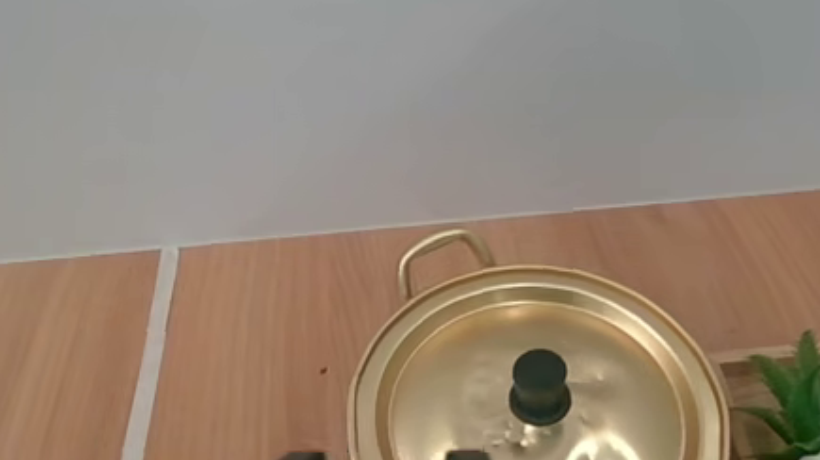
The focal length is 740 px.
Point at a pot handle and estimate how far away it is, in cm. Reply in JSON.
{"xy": [445, 236], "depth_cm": 37.7}
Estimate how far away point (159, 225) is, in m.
0.486
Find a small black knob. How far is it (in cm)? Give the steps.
Pixel: (538, 376)
Edge pixels: (540, 349), (540, 425)
Size in pixels = 425 − 349 = 76 px
Real size ≈ 3.3 cm
Depth = focal length × real size / size in pixels = 740 × 3.3 / 76 = 32.1 cm
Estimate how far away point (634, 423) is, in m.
0.324
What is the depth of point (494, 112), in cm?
44.6
